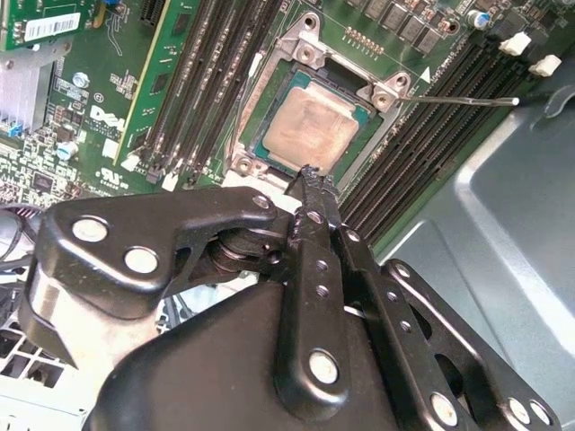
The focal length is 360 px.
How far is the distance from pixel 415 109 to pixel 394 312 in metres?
0.142

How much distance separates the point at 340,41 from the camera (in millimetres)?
176

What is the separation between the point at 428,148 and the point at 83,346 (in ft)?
0.639

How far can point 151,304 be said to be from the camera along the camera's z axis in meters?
0.066

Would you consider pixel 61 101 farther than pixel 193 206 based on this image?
Yes

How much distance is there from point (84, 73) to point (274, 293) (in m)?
0.174

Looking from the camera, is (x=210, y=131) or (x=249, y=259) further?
(x=210, y=131)

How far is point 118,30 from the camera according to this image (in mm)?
175

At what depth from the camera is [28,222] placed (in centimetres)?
24.5

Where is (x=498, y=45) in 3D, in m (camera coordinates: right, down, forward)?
(0.100, -0.080, 0.166)

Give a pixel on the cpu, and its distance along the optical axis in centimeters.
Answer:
(310, 130), 19.4 centimeters

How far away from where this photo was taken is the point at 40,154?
21.5 centimetres

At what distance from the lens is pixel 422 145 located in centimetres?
20.3

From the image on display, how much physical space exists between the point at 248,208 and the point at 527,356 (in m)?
0.122

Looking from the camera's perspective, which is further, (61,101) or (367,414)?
(61,101)

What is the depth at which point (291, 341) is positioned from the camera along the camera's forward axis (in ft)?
0.211

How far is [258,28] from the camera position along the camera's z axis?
0.564 feet

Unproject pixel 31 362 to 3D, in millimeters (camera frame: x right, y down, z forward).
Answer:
(-167, 97, 231)
